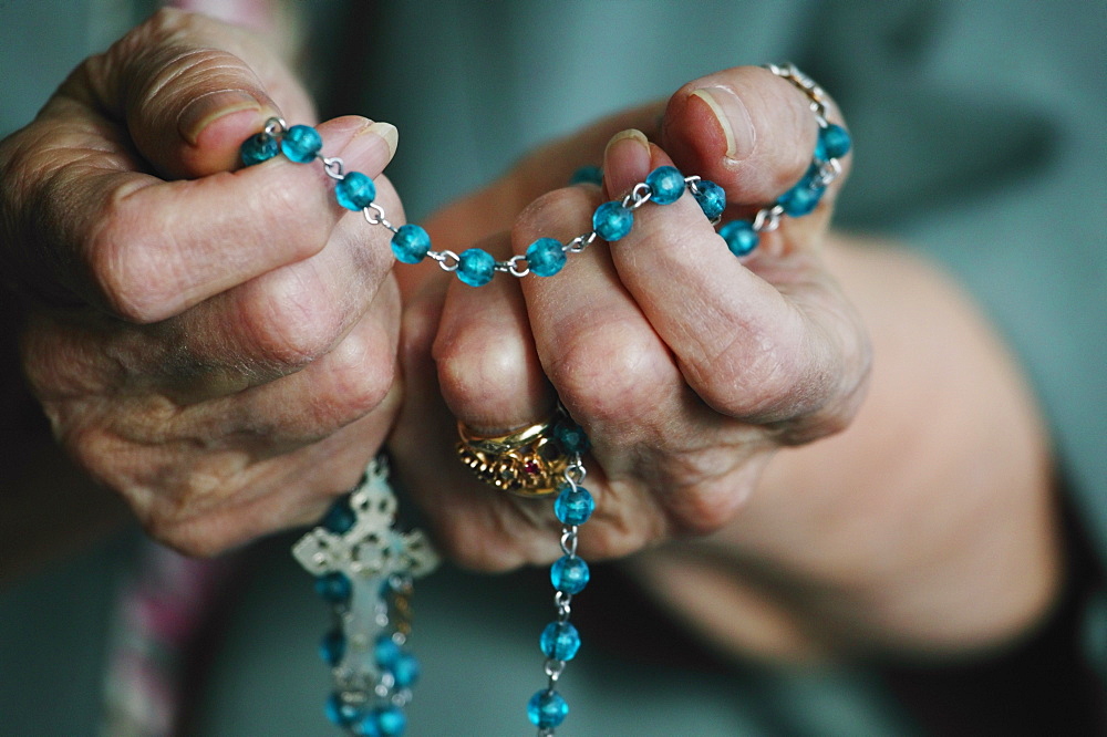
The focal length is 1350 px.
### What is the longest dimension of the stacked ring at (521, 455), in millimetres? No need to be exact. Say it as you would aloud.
twenty millimetres

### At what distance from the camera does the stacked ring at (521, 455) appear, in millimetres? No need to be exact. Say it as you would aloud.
two hundred twenty-two millimetres

